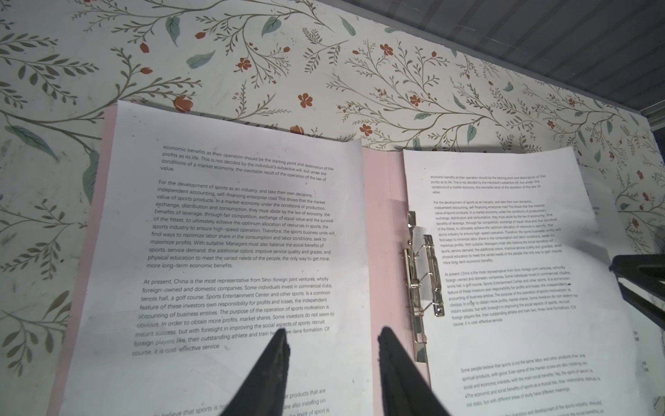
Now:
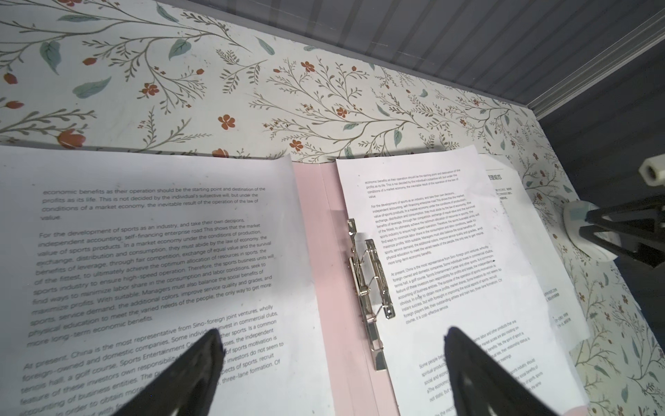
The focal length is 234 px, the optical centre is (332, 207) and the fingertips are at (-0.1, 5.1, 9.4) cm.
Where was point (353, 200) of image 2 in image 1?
[415, 193]
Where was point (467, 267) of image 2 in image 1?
[532, 285]
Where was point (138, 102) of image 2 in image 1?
[233, 75]
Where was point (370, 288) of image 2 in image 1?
[422, 283]
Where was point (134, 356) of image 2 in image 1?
[216, 294]
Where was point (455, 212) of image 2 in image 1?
[530, 223]
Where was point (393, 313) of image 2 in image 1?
[442, 313]
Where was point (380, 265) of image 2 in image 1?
[435, 263]
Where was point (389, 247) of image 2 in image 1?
[446, 247]
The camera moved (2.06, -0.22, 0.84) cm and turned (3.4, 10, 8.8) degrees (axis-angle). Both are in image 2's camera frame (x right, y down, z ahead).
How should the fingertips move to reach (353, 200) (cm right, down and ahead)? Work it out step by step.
Same point in image 1: (415, 193)
Lens distortion: small, but non-square pixels can throw off triangulation
Depth ≈ 25.9 cm
Right of the camera = (x − centre x) × depth ÷ focal length = (353 − 332) × 25.9 ÷ 234 = 2.3 cm
Down from the camera = (y − centre y) × depth ÷ focal length = (200 − 207) × 25.9 ÷ 234 = -0.8 cm
Offset = (right, down, depth) − fingertips = (2.3, -0.8, 25.9) − (-0.1, 5.1, 9.4) = (2.4, -5.9, 16.5) cm
Between the fingers? no
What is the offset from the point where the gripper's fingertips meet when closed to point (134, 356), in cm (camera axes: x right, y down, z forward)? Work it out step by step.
Same point in image 1: (216, 294)
Lens distortion: small
With the camera's turn undone = (216, 294) rotated by (-3.4, -10, -8.8) degrees = (174, 343)
Disparity in x = 174 − 134 = 40 px
Pixels from centre = 174 − 332 = -158 px
Depth = (focal length × move right − pixels from centre × move ahead) ÷ disparity = (234 × 2.06 − (-158) × 0.84) ÷ 40 = (482.04 − (-132.72)) ÷ 40 = 614.76 ÷ 40 = 15.4 cm
Right of the camera ≈ -13.1 cm
Down from the camera ≈ 9.2 cm
Offset = (right, down, depth) − fingertips = (-13.1, 9.2, 15.4) − (-0.1, 5.1, 9.4) = (-13.0, 4.1, 6.0) cm
Between the fingers? no
